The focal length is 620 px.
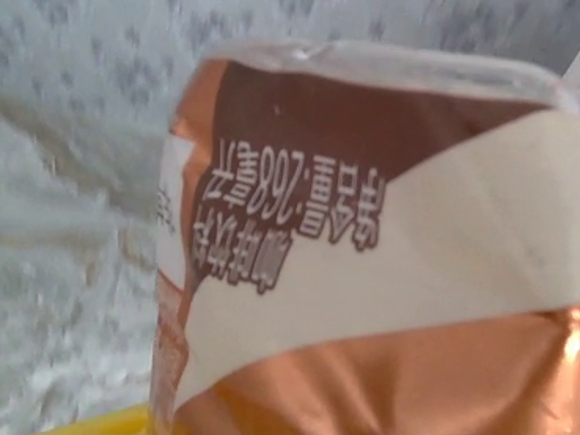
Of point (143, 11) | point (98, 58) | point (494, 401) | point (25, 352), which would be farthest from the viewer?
point (98, 58)

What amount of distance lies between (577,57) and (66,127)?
40.8 cm

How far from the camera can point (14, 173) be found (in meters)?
0.487

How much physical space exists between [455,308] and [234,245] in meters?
0.022

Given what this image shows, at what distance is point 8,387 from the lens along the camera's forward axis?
0.400 meters

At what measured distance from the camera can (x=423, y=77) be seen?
0.201 feet

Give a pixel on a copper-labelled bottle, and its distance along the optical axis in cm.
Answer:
(456, 343), 5.3 cm

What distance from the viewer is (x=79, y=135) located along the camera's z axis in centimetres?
51.6

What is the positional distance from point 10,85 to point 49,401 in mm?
283

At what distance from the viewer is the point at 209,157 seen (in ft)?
0.215

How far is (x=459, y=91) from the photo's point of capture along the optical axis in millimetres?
59

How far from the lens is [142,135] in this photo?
1.726 ft

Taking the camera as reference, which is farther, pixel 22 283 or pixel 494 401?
pixel 22 283

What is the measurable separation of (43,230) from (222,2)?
20.8cm

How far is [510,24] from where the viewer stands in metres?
0.398

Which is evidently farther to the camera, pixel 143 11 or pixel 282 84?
pixel 143 11

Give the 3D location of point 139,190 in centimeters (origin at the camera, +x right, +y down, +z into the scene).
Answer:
(-11.6, -2.1, 49.5)

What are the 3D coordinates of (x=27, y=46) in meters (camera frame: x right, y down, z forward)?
(-0.206, -0.135, 0.503)
